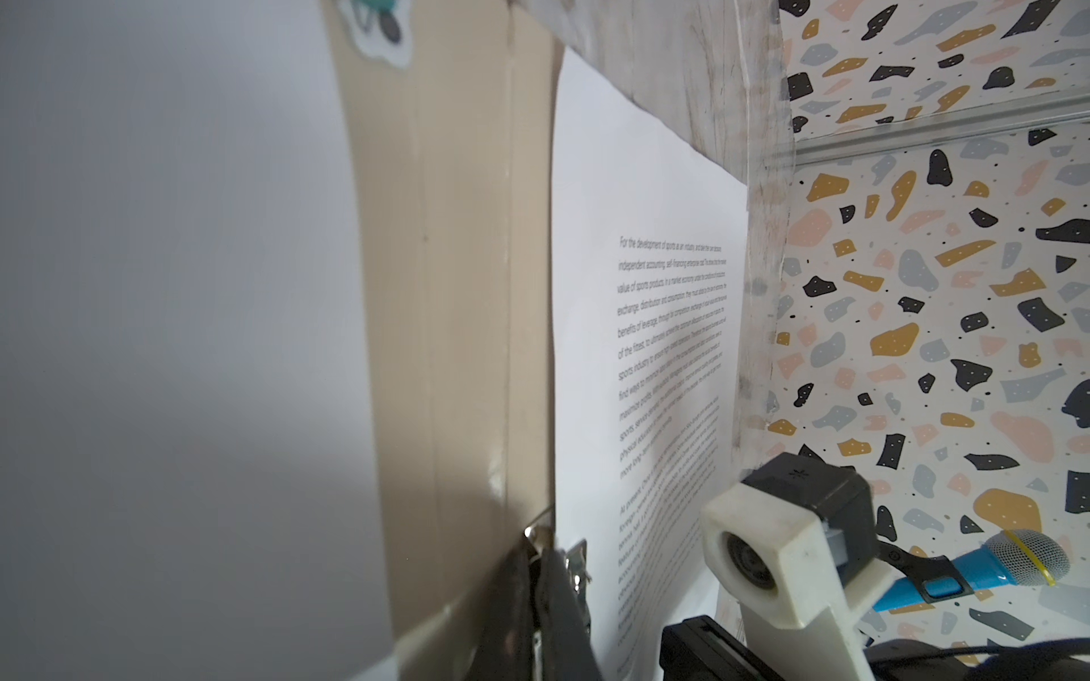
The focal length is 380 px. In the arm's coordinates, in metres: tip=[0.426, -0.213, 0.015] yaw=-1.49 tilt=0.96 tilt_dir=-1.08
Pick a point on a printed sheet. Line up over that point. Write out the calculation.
Printed sheet: pixel (649, 331)
Spot straight below the gripper: (519, 572)
Error right in the image ≈ 0.075 m
Error up in the image ≈ 0.053 m
Image right, in the arm's axes = (cos(yaw), sin(yaw)) = (cos(-1.49), sin(-1.49)) = (0.081, -0.997)
Image up, in the arm's axes = (-sin(yaw), cos(yaw)) = (0.997, 0.081)
Move = error right · image right + error up · image up = 0.075 · (0.081, -0.997) + 0.053 · (0.997, 0.081) = (0.059, -0.070) m
Target = tip + move = (0.426, -0.213) + (0.059, -0.070) = (0.485, -0.283) m
Length of the move = √(0.059² + (-0.070)²) = 0.092 m
Lined up before moving (within 0.02 m)? 0.092 ≥ 0.02, so no
